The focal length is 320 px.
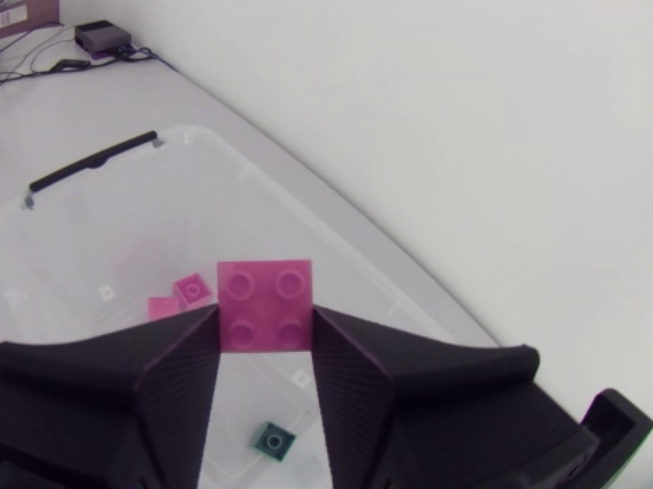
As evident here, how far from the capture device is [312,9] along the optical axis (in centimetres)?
37.4

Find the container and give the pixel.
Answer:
(118,219)

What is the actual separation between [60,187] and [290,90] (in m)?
0.412

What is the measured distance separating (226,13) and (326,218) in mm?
431

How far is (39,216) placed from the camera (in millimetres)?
149

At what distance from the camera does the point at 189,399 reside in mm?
62

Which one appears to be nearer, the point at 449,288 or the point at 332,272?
the point at 332,272

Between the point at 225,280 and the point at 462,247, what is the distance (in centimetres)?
41.9

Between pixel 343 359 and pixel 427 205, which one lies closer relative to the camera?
pixel 343 359

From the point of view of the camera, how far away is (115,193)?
19.9 centimetres

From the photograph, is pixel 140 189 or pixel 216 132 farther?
pixel 216 132

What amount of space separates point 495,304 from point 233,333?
1.525 feet

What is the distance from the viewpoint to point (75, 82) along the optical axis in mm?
475

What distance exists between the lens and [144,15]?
0.574 meters

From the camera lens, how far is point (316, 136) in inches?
19.68

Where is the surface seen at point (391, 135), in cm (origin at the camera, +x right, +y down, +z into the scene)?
(9.6, -15.3, 42.4)

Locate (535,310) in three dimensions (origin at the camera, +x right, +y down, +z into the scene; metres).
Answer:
(0.327, 0.103, 0.401)

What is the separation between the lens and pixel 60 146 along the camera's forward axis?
0.364m
